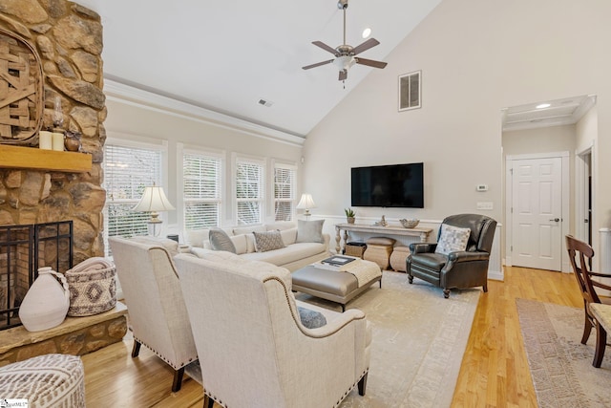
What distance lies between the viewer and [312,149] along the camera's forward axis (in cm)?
686

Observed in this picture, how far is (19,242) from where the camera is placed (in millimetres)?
2033

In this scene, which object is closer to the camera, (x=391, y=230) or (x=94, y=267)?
(x=94, y=267)

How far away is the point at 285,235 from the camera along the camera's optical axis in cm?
521

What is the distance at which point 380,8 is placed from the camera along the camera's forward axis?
4430 millimetres

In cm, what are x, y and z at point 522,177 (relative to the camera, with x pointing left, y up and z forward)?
(-415, 51, 530)

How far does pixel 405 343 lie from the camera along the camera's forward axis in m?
2.56

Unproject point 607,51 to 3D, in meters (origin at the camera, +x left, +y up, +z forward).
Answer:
(-4.12, 2.08, 3.78)

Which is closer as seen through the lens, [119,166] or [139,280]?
[139,280]

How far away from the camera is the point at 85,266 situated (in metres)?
2.26

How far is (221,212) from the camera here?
5.05 m

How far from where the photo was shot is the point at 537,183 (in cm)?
516

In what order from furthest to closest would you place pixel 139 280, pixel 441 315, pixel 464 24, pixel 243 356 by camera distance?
pixel 464 24 > pixel 441 315 > pixel 139 280 > pixel 243 356

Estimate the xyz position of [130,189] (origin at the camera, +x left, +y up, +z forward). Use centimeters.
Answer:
(240, 20, 380)

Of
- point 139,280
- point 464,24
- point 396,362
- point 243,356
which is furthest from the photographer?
point 464,24

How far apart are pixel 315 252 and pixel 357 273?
1.72 metres

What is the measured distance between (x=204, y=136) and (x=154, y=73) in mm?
1207

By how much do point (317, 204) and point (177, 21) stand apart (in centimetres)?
453

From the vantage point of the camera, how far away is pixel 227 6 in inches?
132

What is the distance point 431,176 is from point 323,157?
2.50 meters

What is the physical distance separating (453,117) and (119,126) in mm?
5275

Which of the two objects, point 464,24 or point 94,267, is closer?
point 94,267

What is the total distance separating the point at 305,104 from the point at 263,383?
5478 mm
